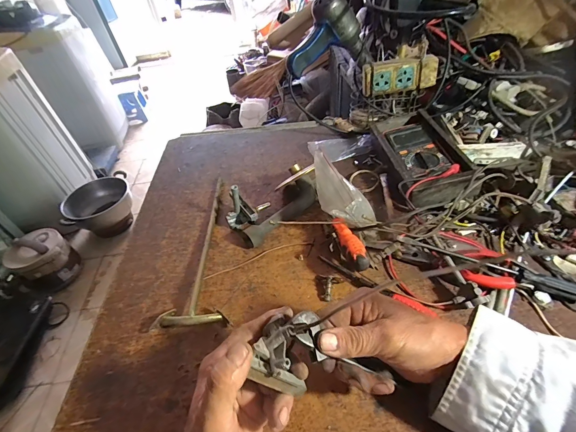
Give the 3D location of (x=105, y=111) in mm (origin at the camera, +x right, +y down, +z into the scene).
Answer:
(-1269, -725, 2141)

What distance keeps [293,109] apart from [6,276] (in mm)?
1713

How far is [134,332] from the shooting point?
1.236 feet

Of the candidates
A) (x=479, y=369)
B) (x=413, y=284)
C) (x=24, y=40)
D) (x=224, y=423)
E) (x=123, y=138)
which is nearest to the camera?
(x=224, y=423)

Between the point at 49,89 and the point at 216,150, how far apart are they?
188.1 centimetres

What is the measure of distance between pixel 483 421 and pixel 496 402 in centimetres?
2.0

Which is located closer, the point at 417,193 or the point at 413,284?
the point at 413,284

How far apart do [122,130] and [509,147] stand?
2564 millimetres

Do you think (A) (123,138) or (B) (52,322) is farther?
(A) (123,138)

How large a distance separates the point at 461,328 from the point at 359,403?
0.126 meters

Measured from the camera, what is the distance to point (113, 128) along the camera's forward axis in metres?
2.222

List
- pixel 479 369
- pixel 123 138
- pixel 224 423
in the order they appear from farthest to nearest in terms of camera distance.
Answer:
pixel 123 138, pixel 479 369, pixel 224 423

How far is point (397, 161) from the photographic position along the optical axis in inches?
20.19

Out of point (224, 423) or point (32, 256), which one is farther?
point (32, 256)

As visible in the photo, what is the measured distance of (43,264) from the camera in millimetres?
1322

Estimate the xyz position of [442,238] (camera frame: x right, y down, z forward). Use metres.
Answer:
(0.219, 0.032, 0.439)

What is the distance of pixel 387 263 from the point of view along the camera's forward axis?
0.427 meters

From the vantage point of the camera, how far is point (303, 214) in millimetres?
505

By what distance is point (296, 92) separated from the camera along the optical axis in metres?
2.015

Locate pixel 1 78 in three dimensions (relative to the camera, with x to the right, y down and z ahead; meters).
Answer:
(-1.229, -0.591, 1.325)

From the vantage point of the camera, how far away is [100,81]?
2376 millimetres

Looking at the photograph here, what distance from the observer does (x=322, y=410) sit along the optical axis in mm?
310

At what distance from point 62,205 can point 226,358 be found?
1700 mm
